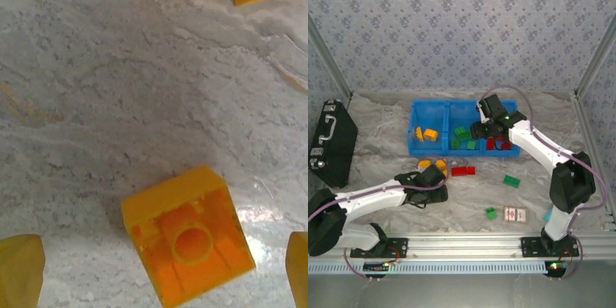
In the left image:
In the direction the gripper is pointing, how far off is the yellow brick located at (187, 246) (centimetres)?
approximately 0.7 cm
